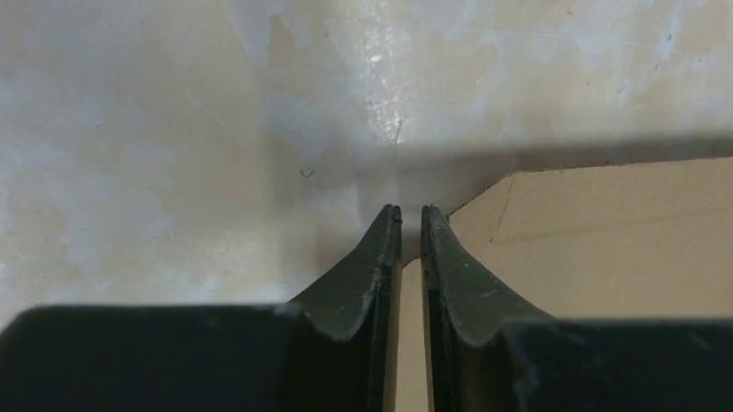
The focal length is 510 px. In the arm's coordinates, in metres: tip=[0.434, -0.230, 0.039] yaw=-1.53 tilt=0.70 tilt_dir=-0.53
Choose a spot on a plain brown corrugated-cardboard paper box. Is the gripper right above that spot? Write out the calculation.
Plain brown corrugated-cardboard paper box: pixel (725, 237)
Going straight down, the gripper lands at: (383, 194)
Gap right in the image ≈ 0.181 m
Gap up in the image ≈ -0.051 m
Image right, in the arm's axes = (cos(yaw), sin(yaw)) = (cos(-1.53), sin(-1.53)) = (0.041, -0.999)
Image up, in the arm's axes = (-sin(yaw), cos(yaw)) = (0.999, 0.041)
Move = gap right × image right + gap up × image up = 0.181 × (0.041, -0.999) + (-0.051) × (0.999, 0.041) = (-0.044, -0.183) m
Goal = tip + move = (0.434, -0.230) + (-0.044, -0.183) = (0.390, -0.413) m
Length of the move = √((-0.044)² + (-0.183)²) = 0.188 m
Lined up (within 0.02 m)? 0.188 ≥ 0.02, so no
